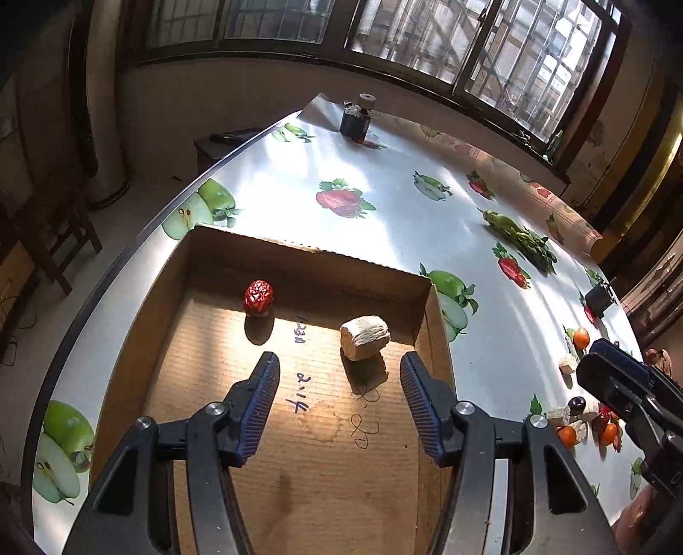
depth at the spot at (340, 303) - 0.212 m
depth at the spot at (129, 294) - 0.148 m
nearer of the spot at (141, 179) and the spot at (275, 331) - the spot at (275, 331)
farther item, the spot at (317, 475) vs the spot at (506, 182) - the spot at (506, 182)
the spot at (312, 146) depth - 0.395 m
3D dist the spot at (141, 179) to the spot at (129, 294) - 1.860 m
est. distance the spot at (340, 303) to the spot at (317, 475) - 0.131 m
